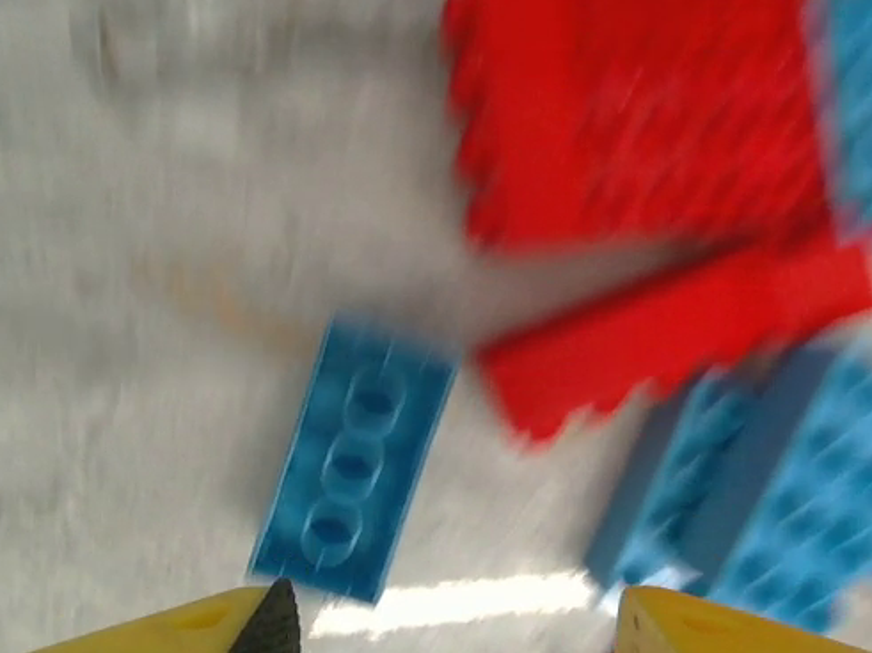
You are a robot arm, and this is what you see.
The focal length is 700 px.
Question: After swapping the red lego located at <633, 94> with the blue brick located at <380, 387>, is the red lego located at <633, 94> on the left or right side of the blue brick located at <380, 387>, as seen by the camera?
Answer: left

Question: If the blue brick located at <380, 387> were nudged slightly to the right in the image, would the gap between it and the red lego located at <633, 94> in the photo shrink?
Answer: yes

